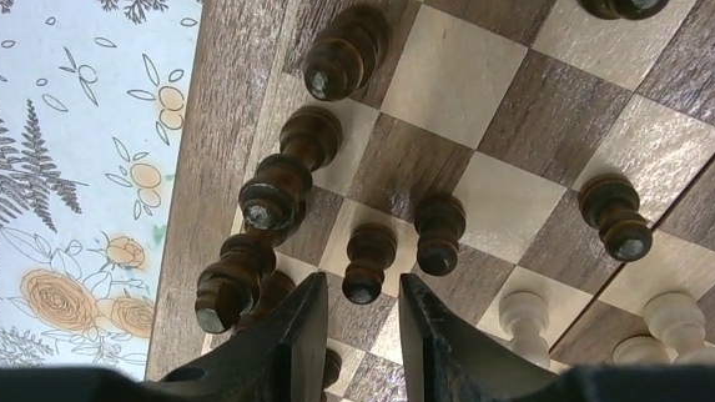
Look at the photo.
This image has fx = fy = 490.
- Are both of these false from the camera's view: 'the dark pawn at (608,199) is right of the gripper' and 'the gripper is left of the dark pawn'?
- no
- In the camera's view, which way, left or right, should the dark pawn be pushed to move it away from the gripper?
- right
